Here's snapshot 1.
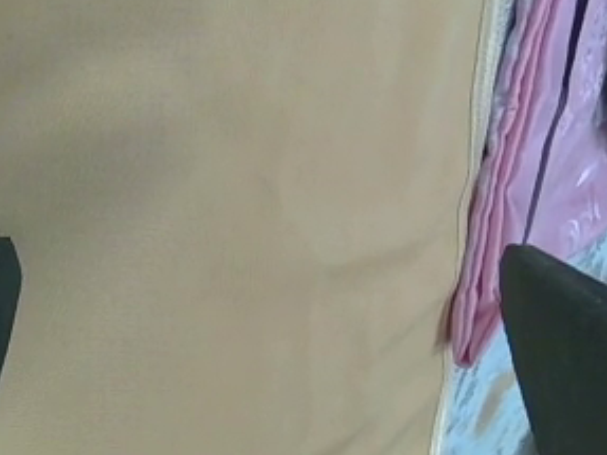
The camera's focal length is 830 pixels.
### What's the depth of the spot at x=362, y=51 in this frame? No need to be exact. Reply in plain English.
Roughly 235 millimeters from the viewpoint.

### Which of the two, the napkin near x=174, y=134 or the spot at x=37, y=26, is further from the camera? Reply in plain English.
The napkin near x=174, y=134, by depth.

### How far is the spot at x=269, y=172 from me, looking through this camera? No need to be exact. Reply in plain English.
The depth is 217 millimeters.

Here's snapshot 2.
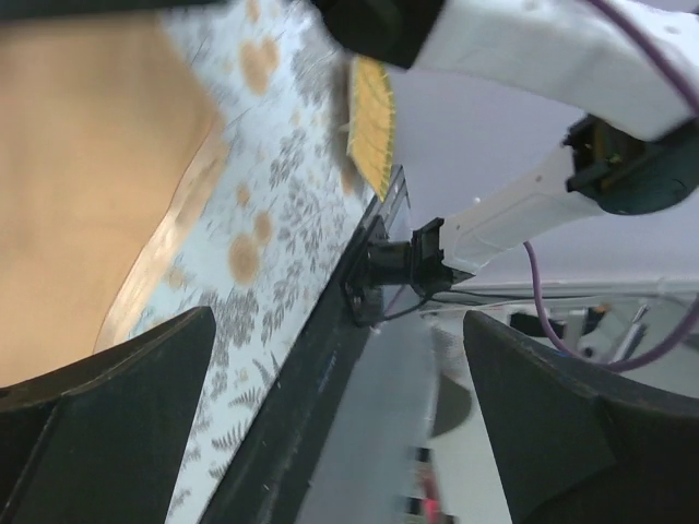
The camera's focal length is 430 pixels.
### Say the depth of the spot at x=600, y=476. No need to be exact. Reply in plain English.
About 70 millimeters.

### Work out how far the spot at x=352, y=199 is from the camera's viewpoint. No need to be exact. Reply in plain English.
It's about 589 millimeters away.

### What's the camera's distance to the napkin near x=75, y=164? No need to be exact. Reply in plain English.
About 215 millimeters from the camera.

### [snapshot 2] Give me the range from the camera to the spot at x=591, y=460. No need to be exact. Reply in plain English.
It's about 73 millimeters away.

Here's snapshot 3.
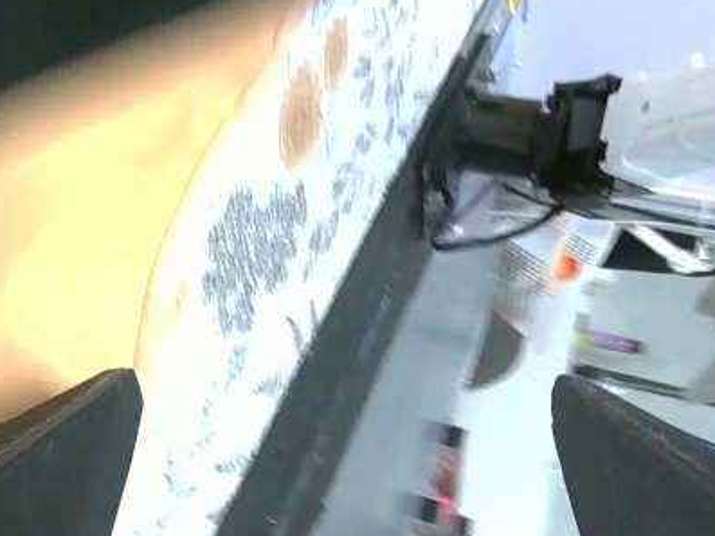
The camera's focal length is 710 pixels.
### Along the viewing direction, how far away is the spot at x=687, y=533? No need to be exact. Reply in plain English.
Close to 89 millimeters.

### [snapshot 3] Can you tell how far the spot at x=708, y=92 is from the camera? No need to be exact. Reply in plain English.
The camera is 399 millimeters from the spot at x=708, y=92.

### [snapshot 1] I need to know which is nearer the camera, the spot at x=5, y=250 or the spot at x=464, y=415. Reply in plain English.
The nearer one is the spot at x=5, y=250.

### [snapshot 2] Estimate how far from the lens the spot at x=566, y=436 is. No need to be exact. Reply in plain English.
81 millimeters or so.

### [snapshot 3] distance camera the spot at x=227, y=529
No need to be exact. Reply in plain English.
Estimated at 290 millimeters.

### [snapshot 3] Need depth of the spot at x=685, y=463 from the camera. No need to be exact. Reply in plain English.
I'd say 93 millimeters.

